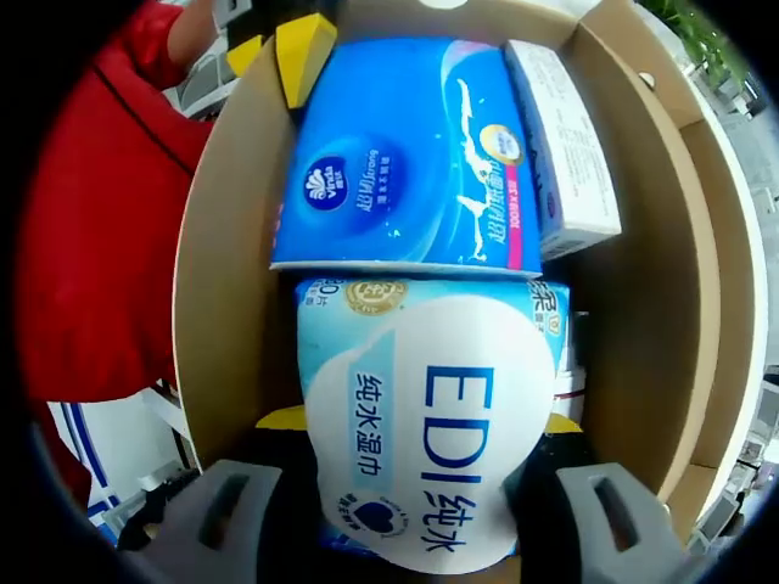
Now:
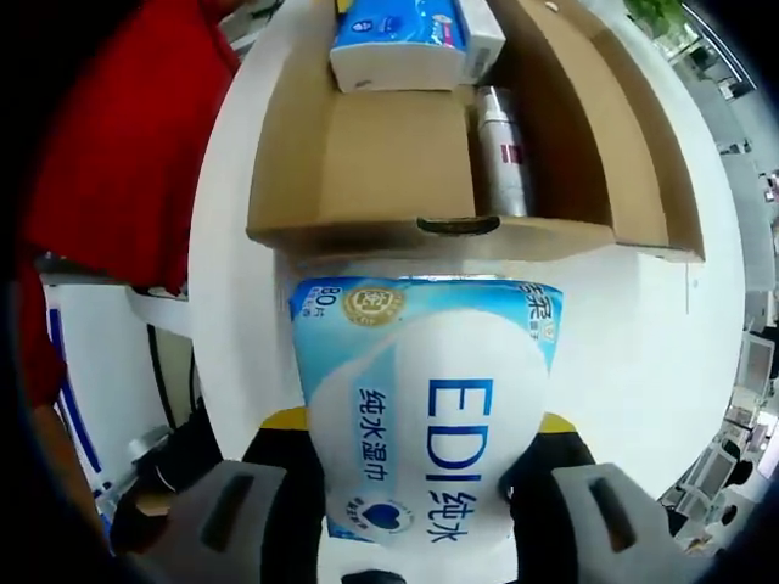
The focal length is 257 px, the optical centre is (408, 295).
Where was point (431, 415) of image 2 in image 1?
moved
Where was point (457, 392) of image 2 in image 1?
moved
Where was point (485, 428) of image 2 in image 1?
moved
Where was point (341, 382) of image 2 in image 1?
moved
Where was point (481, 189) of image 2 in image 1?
hidden
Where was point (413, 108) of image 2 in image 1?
hidden
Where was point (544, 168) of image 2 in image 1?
hidden
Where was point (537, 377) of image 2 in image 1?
moved
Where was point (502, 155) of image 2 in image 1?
hidden
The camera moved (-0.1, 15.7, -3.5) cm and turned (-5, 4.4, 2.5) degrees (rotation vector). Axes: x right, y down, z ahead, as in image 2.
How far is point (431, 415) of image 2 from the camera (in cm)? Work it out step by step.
In image 1: it moved, so can't triangulate
Depth by eye ≈ 6.2 cm
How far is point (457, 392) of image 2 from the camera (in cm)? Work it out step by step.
In image 1: it moved, so can't triangulate
Depth by eye ≈ 6.2 cm
